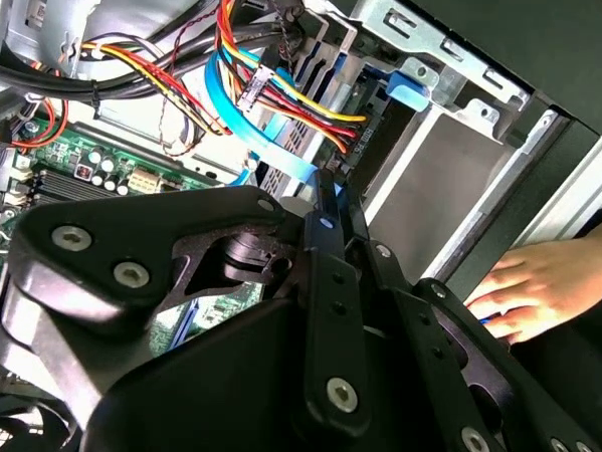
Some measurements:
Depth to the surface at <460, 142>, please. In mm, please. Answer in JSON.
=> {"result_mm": 241}
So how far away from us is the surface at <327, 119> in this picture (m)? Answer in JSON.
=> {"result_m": 0.164}
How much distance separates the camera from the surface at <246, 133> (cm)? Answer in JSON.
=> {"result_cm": 16.0}
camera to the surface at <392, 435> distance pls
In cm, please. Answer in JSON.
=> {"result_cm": 7.0}
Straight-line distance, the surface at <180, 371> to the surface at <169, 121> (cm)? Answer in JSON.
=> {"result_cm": 27.2}
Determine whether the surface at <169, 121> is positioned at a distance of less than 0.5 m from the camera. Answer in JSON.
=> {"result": true}
